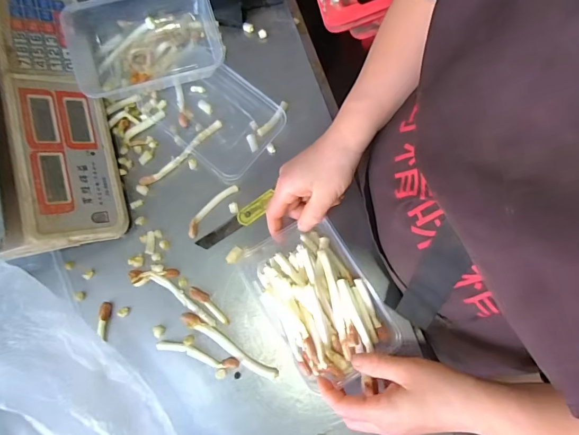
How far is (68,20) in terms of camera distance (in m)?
0.441

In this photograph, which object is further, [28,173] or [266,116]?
[266,116]

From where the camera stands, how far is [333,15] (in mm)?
498

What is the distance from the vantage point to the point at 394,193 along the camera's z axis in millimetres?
322

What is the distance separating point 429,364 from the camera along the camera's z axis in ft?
1.065

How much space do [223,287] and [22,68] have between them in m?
0.336

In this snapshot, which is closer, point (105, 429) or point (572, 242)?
point (572, 242)

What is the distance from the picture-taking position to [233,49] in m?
0.503

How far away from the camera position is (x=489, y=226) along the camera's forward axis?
0.188 meters

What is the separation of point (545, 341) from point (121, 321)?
1.349 ft

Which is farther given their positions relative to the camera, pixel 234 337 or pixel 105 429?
pixel 234 337

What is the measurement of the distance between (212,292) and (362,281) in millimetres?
173

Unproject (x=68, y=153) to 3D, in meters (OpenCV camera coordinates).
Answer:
(-0.247, -0.071, 0.420)

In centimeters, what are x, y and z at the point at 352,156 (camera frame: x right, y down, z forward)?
(5.9, -5.7, 35.4)

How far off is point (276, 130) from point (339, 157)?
5.55 inches

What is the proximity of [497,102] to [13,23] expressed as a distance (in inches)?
20.59

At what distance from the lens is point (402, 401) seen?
30.7cm

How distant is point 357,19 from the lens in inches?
19.43

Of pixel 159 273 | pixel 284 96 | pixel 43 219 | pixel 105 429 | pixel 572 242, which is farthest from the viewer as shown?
pixel 284 96

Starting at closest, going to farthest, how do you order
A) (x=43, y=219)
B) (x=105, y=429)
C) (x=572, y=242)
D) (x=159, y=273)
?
(x=572, y=242)
(x=105, y=429)
(x=43, y=219)
(x=159, y=273)

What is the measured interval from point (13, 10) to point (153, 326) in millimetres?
407

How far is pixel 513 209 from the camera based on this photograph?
0.584 feet

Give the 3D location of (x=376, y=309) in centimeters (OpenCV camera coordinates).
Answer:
(9.2, 9.7, 39.6)
